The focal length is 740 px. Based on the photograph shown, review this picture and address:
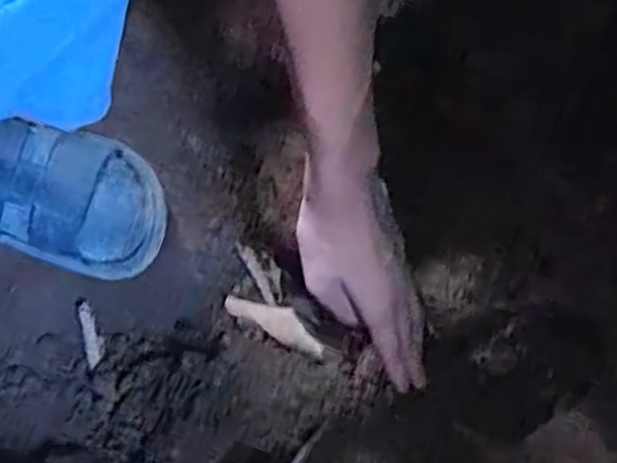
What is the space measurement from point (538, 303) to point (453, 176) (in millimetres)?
101

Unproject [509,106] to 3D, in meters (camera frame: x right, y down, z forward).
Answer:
(0.125, -0.078, 0.458)

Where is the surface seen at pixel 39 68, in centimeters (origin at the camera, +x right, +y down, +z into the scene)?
(-14.9, -9.0, 41.0)

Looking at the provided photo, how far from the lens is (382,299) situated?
474 millimetres

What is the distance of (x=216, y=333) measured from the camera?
1.942ft

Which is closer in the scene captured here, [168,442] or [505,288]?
[505,288]

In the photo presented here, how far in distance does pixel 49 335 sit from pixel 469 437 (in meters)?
0.353

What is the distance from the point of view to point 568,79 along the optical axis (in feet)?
1.392

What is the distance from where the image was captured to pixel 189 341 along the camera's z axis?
592mm

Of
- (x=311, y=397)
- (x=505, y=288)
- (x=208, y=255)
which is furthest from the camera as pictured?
(x=208, y=255)

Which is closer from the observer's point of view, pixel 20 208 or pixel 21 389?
pixel 20 208

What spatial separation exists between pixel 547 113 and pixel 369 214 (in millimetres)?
123

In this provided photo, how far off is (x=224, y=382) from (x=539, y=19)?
340mm

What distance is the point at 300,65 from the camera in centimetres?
38.1

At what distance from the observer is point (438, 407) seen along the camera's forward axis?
0.551 metres

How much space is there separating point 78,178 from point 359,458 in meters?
0.304

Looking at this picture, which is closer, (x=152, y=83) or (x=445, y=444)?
(x=445, y=444)

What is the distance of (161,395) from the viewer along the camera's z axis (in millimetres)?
577

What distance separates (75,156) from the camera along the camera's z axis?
0.573 m

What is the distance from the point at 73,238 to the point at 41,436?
16.2cm

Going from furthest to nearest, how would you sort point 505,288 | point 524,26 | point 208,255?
1. point 208,255
2. point 505,288
3. point 524,26

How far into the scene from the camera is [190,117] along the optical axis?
61.2 centimetres

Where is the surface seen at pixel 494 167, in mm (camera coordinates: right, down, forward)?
(121, -42, 478)
